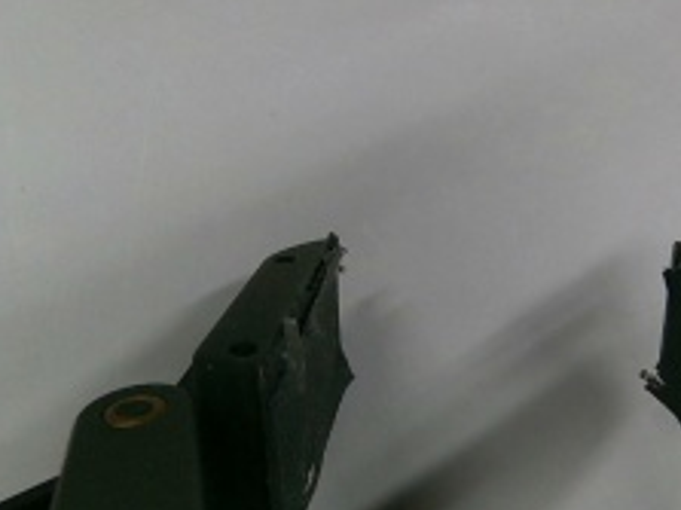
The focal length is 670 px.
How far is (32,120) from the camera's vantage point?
0.130 meters

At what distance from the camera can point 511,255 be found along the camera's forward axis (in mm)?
122

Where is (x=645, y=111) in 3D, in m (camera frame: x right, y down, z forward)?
(0.066, -0.031, 0.136)

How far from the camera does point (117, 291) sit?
118 mm

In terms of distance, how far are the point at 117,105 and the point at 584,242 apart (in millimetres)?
92

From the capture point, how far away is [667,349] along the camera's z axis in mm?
93

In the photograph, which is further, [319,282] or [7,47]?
[7,47]

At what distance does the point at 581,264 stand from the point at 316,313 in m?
0.061

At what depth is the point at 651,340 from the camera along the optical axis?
11.6 cm

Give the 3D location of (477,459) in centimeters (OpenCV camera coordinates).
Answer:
(2.3, 3.4, 10.8)

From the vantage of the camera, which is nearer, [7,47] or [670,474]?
[670,474]

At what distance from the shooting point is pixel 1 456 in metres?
0.108

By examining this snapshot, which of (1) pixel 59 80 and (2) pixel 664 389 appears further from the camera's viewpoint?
(1) pixel 59 80

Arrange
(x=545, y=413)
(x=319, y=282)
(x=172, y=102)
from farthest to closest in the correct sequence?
(x=172, y=102) > (x=545, y=413) > (x=319, y=282)

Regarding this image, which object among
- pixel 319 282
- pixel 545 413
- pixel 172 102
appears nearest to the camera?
pixel 319 282

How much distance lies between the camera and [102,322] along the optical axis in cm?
11.6

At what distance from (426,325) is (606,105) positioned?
64 millimetres

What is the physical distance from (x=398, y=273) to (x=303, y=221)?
0.065ft

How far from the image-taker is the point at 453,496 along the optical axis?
10.6 cm

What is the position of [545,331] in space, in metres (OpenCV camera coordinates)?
(0.037, 0.014, 0.117)

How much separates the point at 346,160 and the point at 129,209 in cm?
4.0

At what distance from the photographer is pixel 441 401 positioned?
112mm
